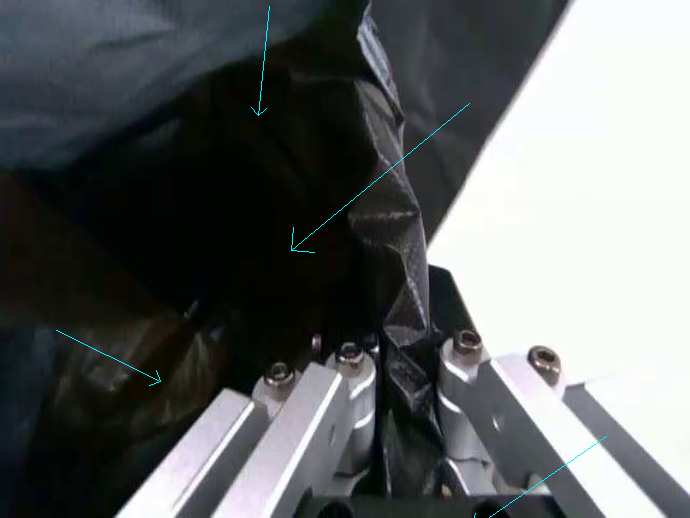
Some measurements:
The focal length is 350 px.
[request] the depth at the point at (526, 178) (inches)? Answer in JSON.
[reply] {"estimate_in": 11.7}
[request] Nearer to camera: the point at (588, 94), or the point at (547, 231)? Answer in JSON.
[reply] {"estimate": "point at (588, 94)"}
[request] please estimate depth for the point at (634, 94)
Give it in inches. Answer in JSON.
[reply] {"estimate_in": 10.0}
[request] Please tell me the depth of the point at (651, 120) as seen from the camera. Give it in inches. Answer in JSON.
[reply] {"estimate_in": 10.2}
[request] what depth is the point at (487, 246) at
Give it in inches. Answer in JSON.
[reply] {"estimate_in": 13.0}
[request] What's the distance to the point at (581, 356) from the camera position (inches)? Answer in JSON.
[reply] {"estimate_in": 13.9}
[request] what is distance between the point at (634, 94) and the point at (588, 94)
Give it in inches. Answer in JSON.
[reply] {"estimate_in": 1.2}
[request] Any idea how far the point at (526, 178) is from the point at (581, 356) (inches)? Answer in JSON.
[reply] {"estimate_in": 6.4}
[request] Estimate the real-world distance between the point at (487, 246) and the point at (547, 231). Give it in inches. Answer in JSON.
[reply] {"estimate_in": 2.0}
